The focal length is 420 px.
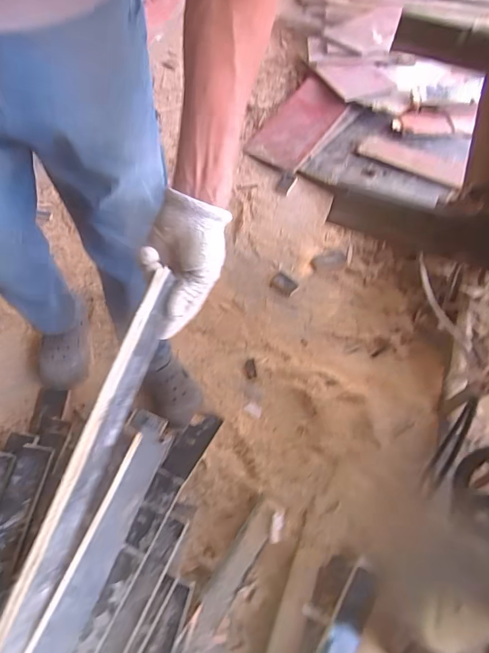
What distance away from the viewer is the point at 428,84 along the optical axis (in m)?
1.72

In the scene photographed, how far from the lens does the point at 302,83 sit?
5.934 ft

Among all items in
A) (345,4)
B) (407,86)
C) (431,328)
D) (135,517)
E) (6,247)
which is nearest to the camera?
(6,247)

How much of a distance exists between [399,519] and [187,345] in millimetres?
692

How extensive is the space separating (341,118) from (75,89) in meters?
1.44

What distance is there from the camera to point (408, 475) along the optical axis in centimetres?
95.5

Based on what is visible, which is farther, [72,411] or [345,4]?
[345,4]

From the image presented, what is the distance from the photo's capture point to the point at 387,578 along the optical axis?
87.3 cm

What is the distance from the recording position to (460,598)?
80.7cm

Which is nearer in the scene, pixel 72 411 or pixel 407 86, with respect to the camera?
pixel 72 411

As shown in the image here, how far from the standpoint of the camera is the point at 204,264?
1.472 ft

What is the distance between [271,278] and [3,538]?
38.45 inches

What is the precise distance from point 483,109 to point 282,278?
754 millimetres

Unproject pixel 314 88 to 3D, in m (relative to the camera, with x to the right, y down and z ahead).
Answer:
(0.294, -1.009, 1.787)

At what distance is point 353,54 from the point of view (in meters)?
1.83

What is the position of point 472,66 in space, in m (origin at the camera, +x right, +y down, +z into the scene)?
(0.925, -1.057, 1.715)

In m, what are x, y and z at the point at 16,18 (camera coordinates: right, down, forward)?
(-0.226, -0.305, 0.419)

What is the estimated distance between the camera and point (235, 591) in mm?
894

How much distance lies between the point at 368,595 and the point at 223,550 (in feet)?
1.04

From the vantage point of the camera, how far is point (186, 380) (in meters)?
1.13

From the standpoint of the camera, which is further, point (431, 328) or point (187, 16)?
point (431, 328)

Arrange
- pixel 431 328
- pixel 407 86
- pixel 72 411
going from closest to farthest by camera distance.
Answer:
pixel 72 411, pixel 431 328, pixel 407 86

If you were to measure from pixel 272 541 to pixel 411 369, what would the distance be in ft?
1.92
